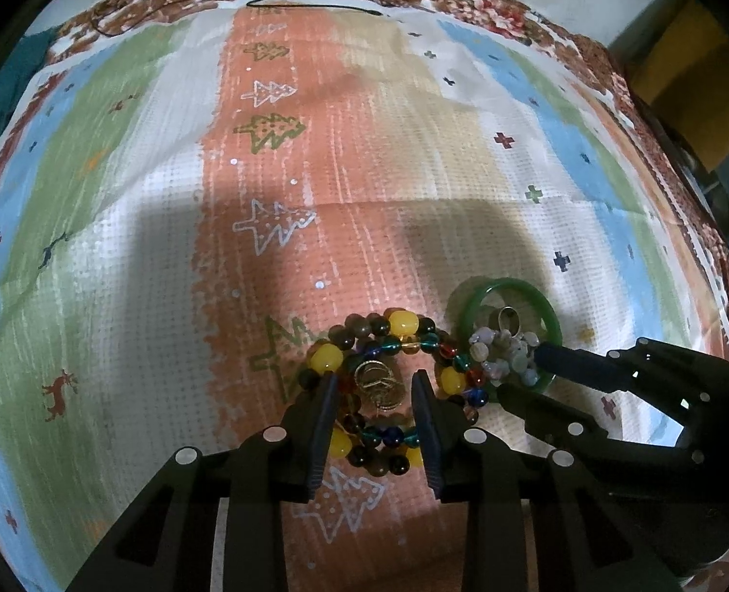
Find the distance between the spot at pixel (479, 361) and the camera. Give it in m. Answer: around 0.141 m
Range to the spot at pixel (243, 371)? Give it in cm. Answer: around 12.0 cm
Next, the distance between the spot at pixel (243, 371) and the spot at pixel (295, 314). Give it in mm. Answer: around 35 mm
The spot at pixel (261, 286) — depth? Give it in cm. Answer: around 13.3 cm
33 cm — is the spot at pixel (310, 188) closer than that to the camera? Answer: yes
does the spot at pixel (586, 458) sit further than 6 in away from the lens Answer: no
